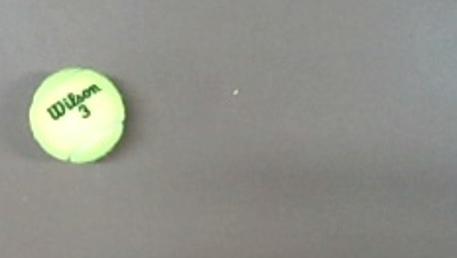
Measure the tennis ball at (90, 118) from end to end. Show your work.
Physical span ~ 6.7 cm
Opposite edges: (31, 106), (124, 125)
Span in pixels = sqrt((124 - 31)**2 + (125 - 106)**2) = 95 px
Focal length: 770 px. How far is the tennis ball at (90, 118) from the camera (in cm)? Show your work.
Distance from the camera = focal length * physical span / span in pixels = 770 * 6.7 / 95 = 54.3 cm
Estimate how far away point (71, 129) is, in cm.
53.5
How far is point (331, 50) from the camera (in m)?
0.586
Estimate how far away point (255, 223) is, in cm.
60.6
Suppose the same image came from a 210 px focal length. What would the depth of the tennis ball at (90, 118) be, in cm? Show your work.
Distance from the camera = focal length * physical span / span in pixels = 210 * 6.7 / 95 = 14.8 cm
